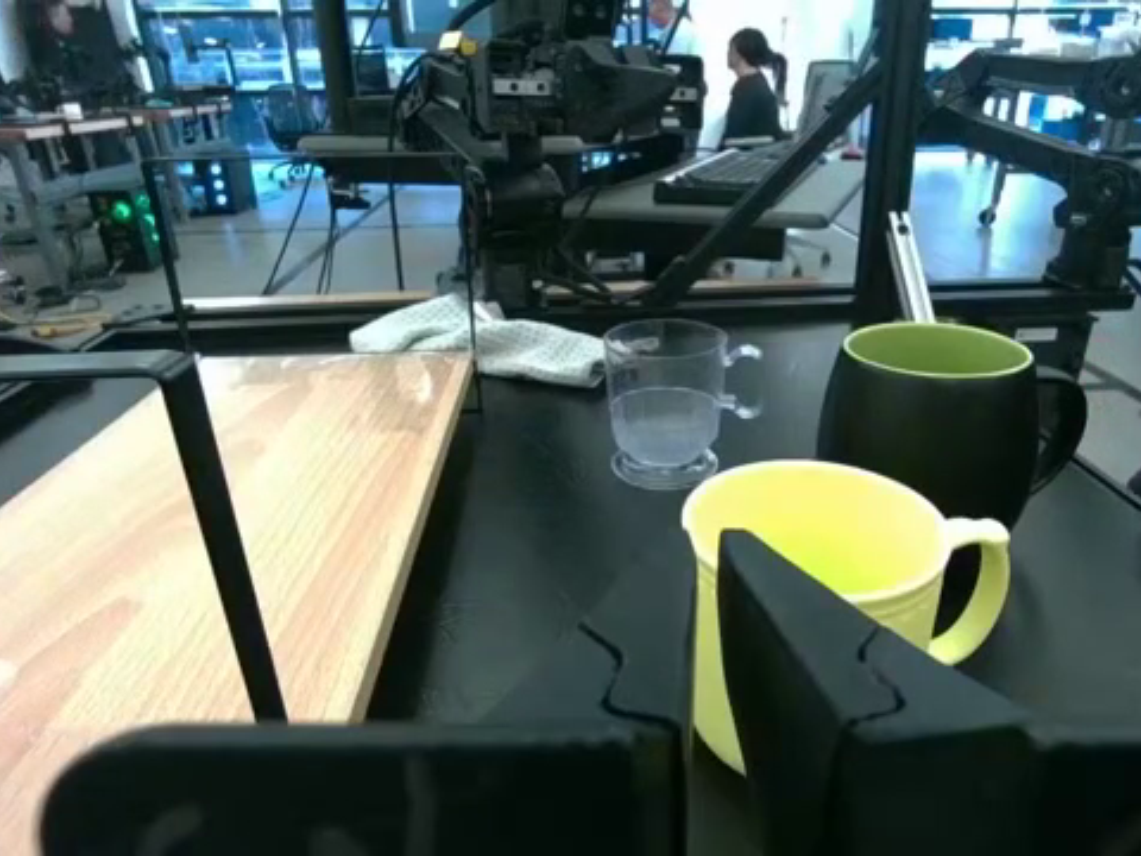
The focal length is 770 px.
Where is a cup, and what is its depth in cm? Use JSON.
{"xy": [643, 369], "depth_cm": 45.4}
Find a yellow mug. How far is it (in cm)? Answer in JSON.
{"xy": [845, 521], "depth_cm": 29.9}
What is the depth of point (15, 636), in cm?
29.4
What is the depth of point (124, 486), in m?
0.395
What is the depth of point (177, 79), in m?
4.420
